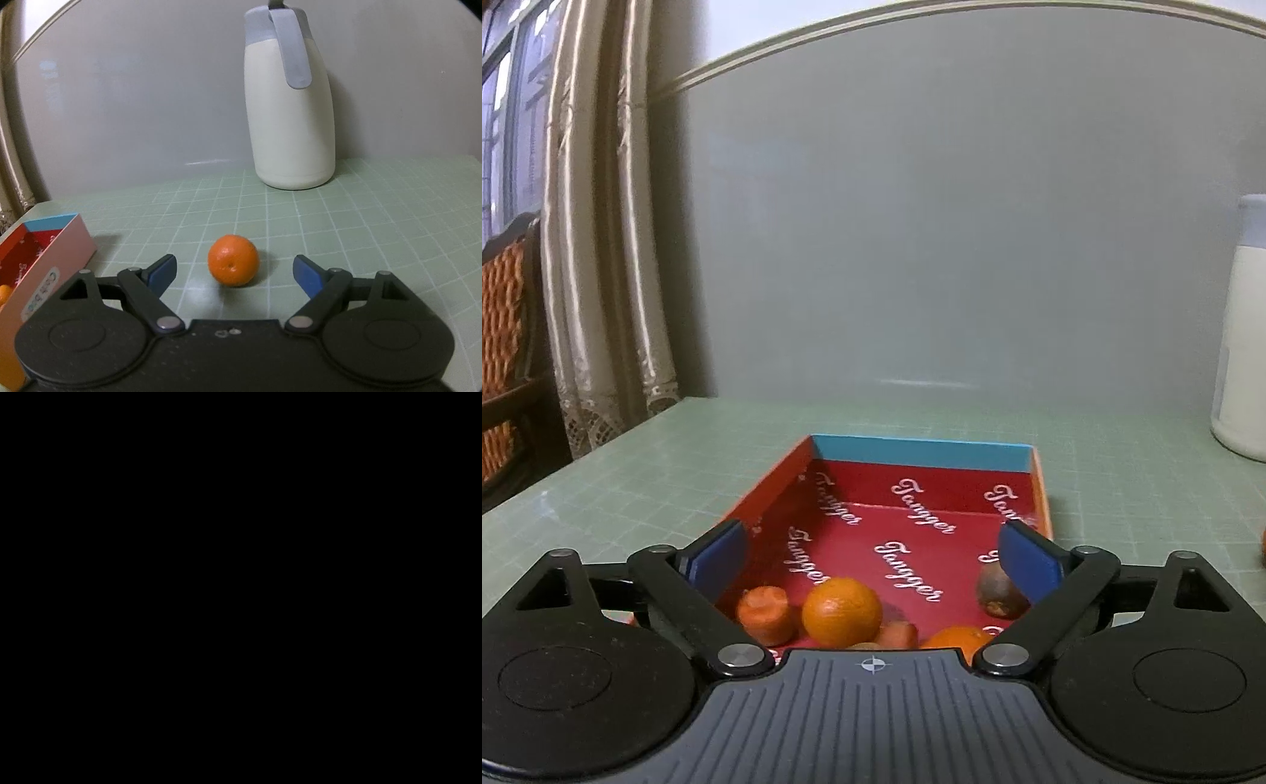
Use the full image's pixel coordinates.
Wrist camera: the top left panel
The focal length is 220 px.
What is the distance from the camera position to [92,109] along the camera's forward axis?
41.8 centimetres

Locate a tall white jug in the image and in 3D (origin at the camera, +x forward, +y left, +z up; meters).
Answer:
[291, 99], at (0.244, -0.067, 0.128)

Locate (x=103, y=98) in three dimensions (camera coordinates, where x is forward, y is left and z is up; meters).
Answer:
(0.403, 0.300, 0.243)

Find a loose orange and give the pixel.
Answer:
(233,264)

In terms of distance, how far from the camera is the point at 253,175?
15.22 inches

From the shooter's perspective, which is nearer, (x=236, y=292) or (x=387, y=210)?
(x=236, y=292)

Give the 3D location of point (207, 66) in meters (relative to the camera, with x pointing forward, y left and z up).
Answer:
(0.352, 0.050, 0.255)

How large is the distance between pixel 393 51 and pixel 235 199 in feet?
1.38

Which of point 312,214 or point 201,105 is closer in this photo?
point 312,214

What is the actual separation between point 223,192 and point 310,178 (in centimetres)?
13.3

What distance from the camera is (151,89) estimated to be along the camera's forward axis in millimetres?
385

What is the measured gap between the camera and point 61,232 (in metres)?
0.20

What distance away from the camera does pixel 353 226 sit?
21.9cm

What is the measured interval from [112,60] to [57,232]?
1.218 ft

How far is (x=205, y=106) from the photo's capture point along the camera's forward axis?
15.43 inches

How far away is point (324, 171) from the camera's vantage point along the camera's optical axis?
29.7 cm

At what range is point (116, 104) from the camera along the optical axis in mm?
408

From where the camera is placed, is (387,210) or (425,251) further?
(387,210)

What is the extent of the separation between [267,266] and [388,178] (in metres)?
0.25
